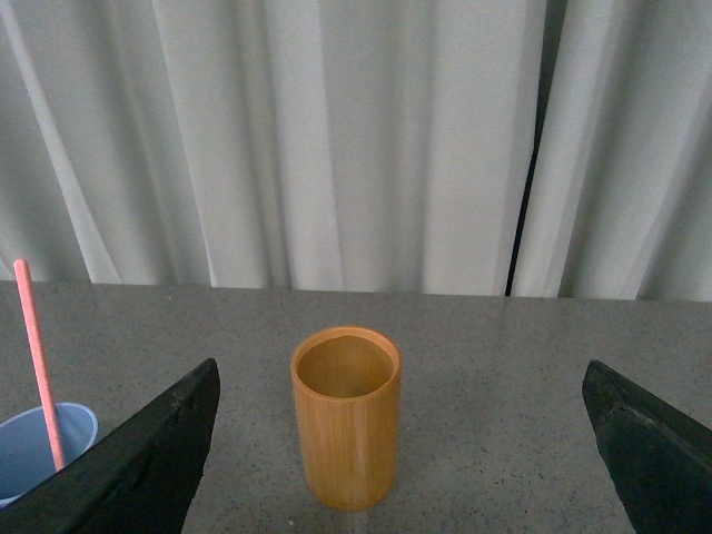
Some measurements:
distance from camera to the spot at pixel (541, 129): 55 cm.
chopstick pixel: (39, 361)
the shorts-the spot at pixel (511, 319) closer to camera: Can't see any shorts.
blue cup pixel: (45, 446)
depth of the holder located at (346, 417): 30 cm.
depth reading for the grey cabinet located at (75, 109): No grey cabinet visible.
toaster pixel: Toaster not visible.
